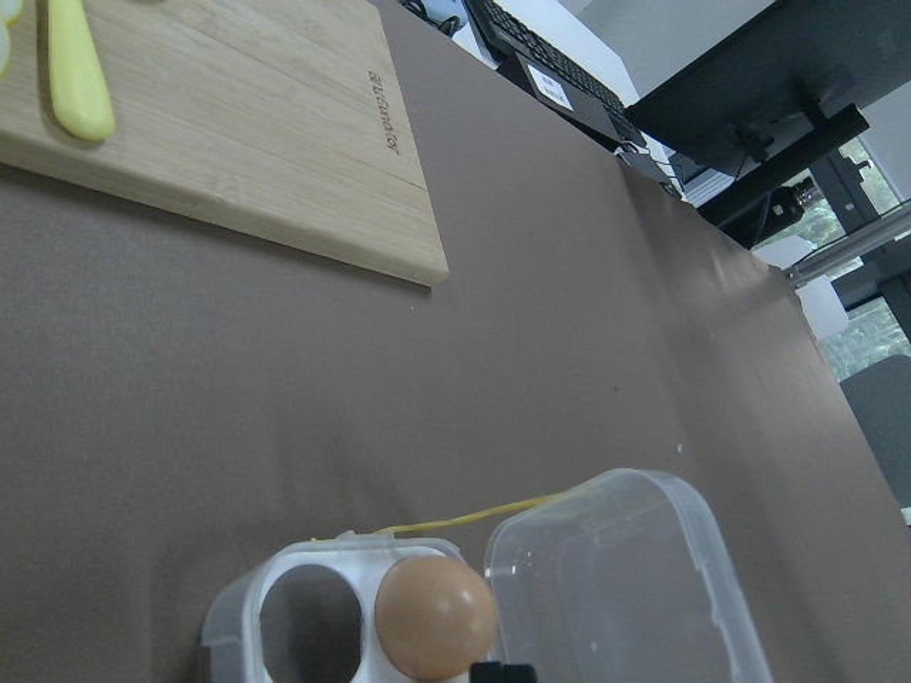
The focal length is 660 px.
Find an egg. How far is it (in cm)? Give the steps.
Location: (434, 612)
Opposite edges: (375, 618), (496, 618)
Size in pixels = 496 - 375 = 121 px
True size ~ 4.2 cm
Distance = focal length * true size / size in pixels = 660 * 4.2 / 121 = 22.9 cm
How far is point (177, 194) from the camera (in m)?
0.28
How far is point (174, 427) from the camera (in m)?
0.25
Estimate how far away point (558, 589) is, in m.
0.26
